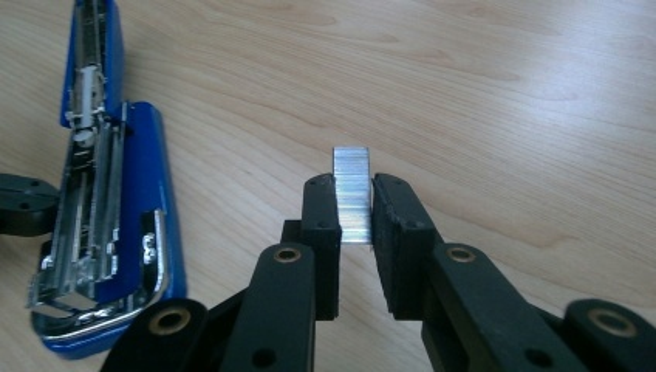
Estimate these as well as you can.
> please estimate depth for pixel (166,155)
Depth: 18.8 centimetres.
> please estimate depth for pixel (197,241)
Depth: 16.3 centimetres.
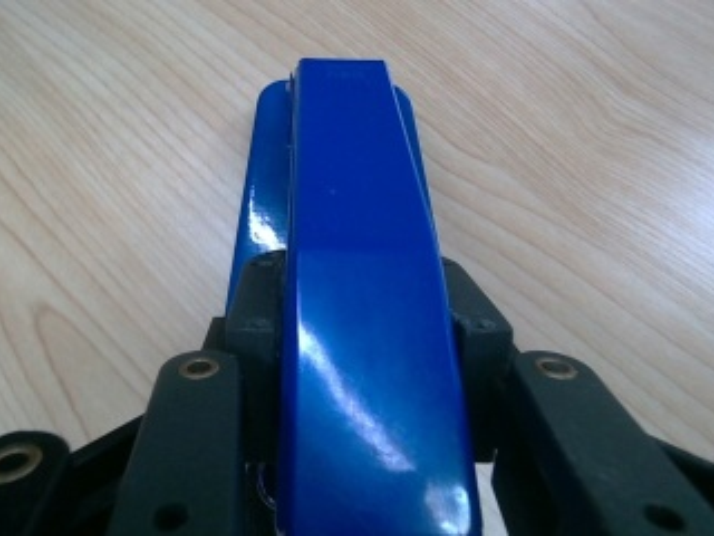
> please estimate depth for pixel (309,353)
Depth: 7.1 centimetres.
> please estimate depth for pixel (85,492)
Depth: 6.0 centimetres.
